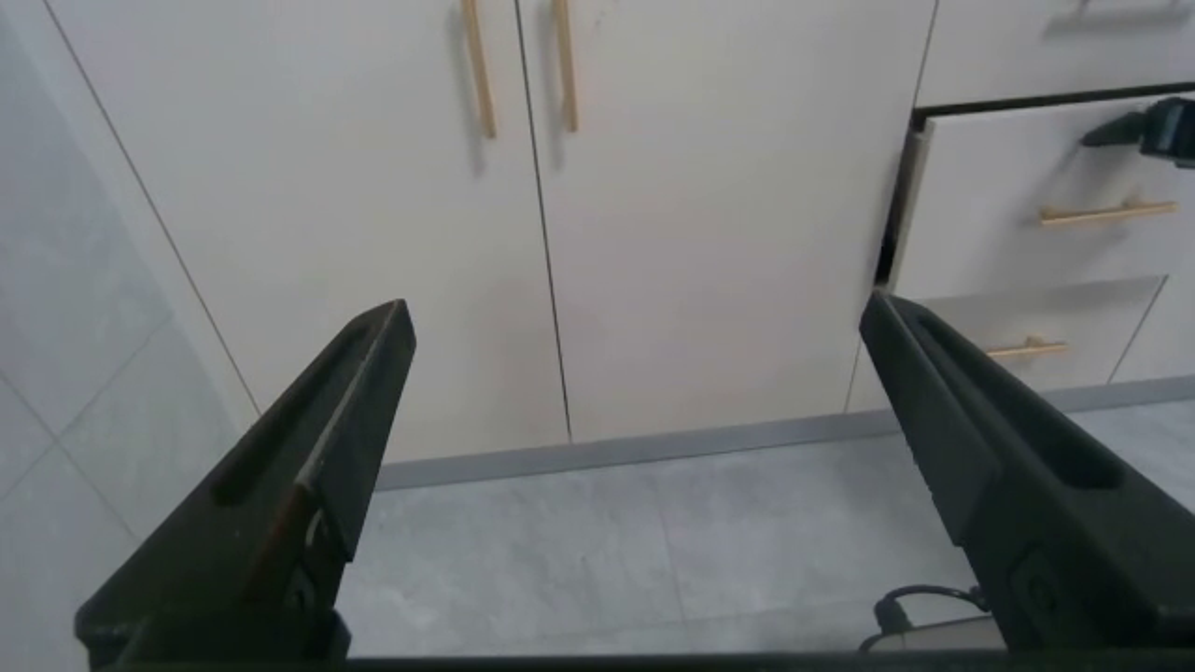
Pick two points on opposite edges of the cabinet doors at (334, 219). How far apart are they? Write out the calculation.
Actual size ≈ 39.5 cm
Opposite edges: (169, 240), (536, 194)
Size in pixels = √((536 − 169)² + (240 − 194)²) = 370 px
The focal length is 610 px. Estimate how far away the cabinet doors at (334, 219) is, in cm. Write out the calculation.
Distance = focal length × actual size / size in pixels = 610 × 39.5 / 370 = 65.1 cm
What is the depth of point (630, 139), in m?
0.651
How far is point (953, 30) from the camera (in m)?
0.623
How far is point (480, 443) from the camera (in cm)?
89.0
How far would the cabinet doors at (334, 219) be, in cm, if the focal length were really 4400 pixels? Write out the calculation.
Distance = focal length × actual size / size in pixels = 4400 × 39.5 / 370 = 469.7 cm
